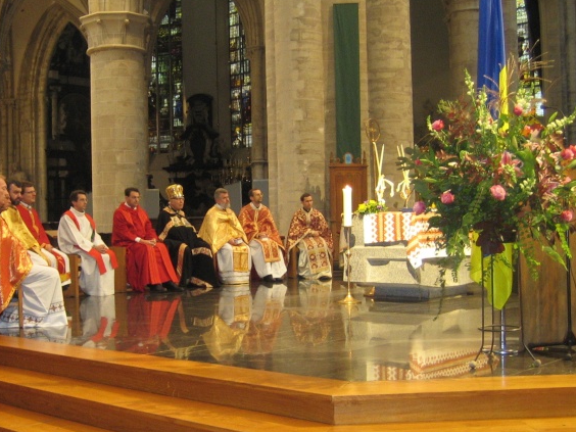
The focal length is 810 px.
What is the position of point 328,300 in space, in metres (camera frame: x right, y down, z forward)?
(0.42, 0.88, 8.45)

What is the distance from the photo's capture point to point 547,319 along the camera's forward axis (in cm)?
492

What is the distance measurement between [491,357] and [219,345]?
1.77 meters

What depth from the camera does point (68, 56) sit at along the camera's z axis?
2653 centimetres

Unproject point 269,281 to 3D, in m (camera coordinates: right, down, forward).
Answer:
(-0.27, 0.92, 11.36)

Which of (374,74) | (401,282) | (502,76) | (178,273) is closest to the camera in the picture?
(502,76)

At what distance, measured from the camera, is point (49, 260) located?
7.65m

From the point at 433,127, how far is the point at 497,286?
101 centimetres

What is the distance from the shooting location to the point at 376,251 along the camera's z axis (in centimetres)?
855

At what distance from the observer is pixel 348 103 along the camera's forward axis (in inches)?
485

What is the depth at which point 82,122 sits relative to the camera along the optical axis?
88.7 ft

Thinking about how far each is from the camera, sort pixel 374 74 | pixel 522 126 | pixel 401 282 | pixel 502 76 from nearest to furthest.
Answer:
pixel 522 126
pixel 502 76
pixel 401 282
pixel 374 74

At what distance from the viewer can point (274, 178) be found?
42.9ft

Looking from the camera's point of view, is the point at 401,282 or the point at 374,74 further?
the point at 374,74

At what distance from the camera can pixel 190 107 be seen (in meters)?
25.0

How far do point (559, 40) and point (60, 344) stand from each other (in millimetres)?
16516

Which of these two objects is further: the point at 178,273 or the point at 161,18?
the point at 161,18

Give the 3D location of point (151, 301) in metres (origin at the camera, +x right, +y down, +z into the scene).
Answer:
(-1.50, 0.95, 8.88)

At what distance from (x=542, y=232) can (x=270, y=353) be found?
69.0 inches

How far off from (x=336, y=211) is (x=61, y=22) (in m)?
16.6

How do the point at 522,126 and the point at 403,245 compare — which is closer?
the point at 522,126

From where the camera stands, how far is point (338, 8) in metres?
12.2

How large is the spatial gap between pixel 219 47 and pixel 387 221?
17220mm
